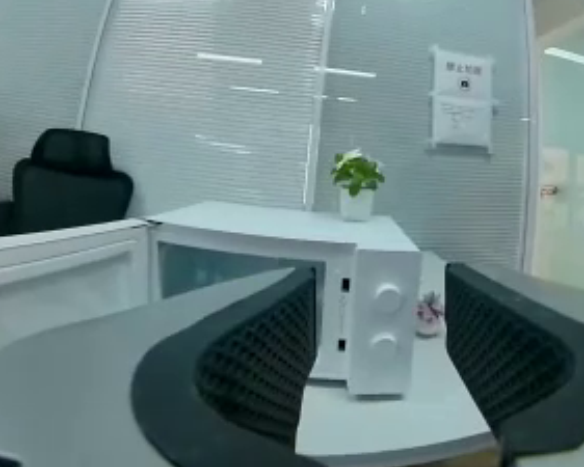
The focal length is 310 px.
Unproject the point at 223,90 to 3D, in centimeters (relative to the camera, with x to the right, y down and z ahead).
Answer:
(-33.2, -61.3, 132.8)

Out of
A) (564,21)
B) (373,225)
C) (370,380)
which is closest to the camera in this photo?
(370,380)

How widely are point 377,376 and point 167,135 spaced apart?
1.293 m

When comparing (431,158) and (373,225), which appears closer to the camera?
(373,225)

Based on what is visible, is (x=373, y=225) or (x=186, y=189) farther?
(x=186, y=189)

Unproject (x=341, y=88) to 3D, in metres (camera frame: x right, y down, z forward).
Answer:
(0.205, -0.640, 1.289)

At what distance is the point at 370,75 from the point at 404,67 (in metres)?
0.174

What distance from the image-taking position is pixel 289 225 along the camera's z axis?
0.609 m

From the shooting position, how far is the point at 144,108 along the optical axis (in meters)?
1.371

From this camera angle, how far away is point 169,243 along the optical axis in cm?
56.9

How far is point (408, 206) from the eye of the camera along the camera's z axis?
1397 millimetres

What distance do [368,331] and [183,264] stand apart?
1.099ft

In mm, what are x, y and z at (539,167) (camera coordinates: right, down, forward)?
(1279, -261, 1308)

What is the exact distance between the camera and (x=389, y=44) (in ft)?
4.018

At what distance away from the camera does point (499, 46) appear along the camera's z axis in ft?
3.873

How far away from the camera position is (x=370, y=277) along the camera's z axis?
479 millimetres

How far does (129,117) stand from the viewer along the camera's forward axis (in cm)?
138.3

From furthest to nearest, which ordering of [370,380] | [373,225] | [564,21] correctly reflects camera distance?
[564,21], [373,225], [370,380]

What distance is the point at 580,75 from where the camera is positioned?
48.03 inches

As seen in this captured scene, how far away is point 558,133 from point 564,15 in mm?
823

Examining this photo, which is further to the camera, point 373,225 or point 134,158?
point 134,158

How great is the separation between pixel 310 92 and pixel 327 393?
3.819 ft

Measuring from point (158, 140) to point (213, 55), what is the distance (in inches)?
18.01
